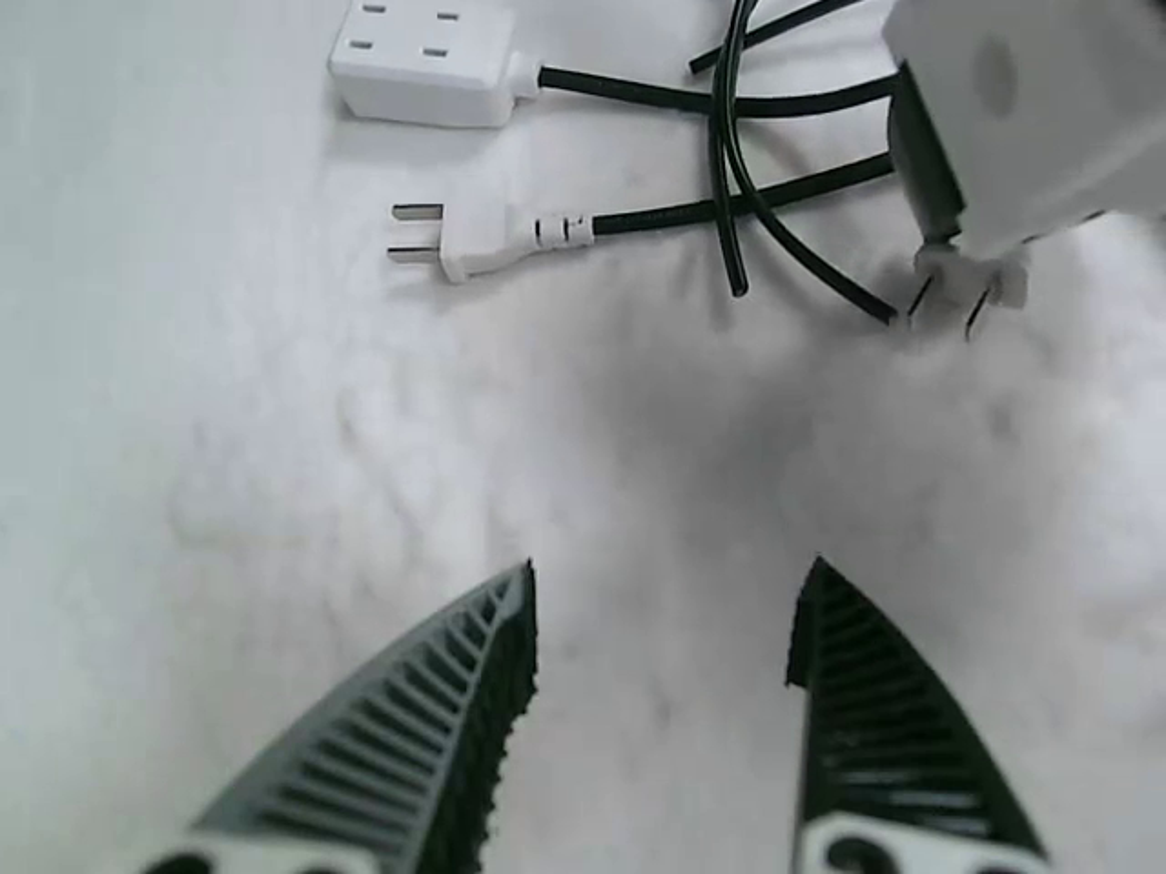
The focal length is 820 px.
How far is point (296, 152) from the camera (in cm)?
24.2
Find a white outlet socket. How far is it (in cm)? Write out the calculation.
Position in the image: (421, 42)
Opposite edges: (328, 64), (511, 64)
Span in pixels = 511 − 328 = 183 px
Actual span ≈ 4.9 cm
Depth = focal length × actual span ÷ span in pixels = 820 × 4.9 ÷ 183 = 22.0 cm
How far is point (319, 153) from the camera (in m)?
0.24
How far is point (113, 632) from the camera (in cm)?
20.6
